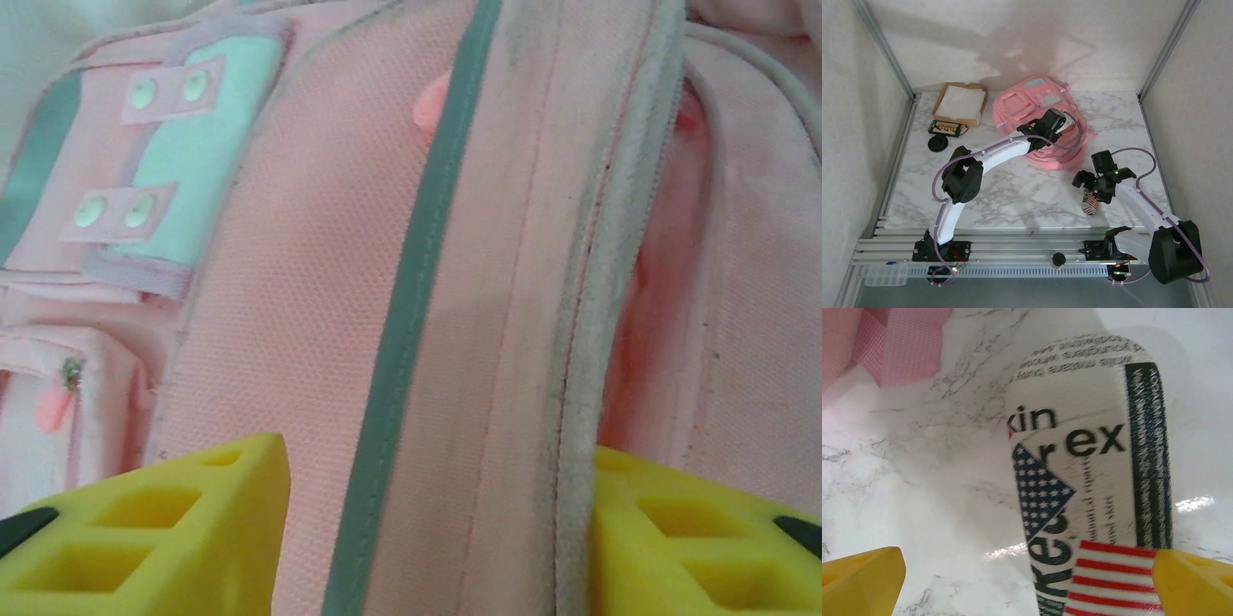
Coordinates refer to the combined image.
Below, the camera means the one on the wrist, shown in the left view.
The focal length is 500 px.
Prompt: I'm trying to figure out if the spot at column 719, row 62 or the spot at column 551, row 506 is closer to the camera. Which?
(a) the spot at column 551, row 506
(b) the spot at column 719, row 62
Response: (a)

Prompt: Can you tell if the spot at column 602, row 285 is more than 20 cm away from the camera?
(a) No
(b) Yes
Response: (a)

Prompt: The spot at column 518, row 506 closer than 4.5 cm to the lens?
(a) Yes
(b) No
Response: (b)

